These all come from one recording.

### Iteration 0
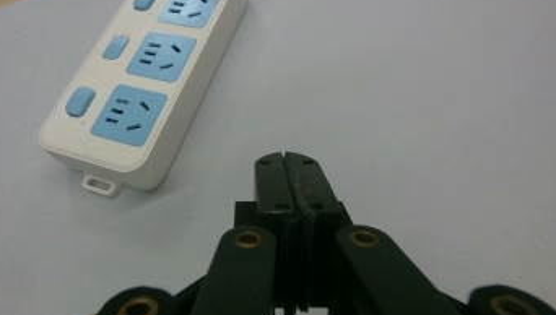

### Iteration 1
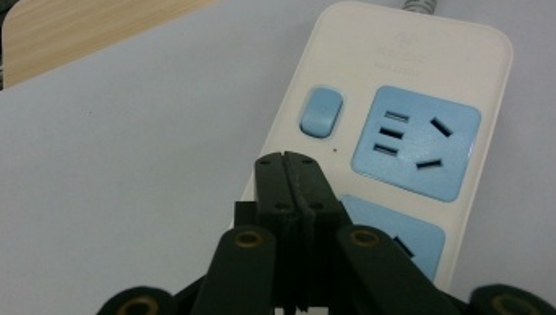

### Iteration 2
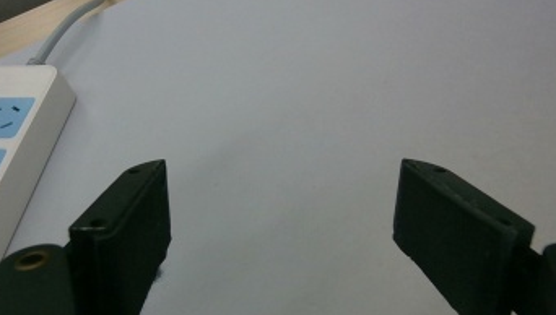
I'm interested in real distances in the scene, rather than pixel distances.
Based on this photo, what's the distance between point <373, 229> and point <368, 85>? 11.2 cm
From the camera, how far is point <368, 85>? 26.1 cm
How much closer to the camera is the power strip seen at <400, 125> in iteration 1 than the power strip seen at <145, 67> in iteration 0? 7.8 cm
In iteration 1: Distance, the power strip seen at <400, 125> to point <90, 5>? 22.8 cm
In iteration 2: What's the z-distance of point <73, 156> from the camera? 23.4 cm
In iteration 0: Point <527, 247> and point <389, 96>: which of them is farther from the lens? point <389, 96>
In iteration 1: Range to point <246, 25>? 18.2 cm
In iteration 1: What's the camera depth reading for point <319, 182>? 8.7 cm
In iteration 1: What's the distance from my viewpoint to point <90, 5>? 23.7 cm
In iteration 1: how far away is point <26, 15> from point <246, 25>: 18.3 cm
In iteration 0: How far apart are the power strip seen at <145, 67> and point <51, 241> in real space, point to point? 11.2 cm
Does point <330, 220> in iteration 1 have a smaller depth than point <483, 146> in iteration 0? yes
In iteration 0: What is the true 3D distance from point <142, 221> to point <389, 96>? 16.0 cm
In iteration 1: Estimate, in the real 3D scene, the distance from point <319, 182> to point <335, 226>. 1.4 cm
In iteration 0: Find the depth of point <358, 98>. 21.6 cm
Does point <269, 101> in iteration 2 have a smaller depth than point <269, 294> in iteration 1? no
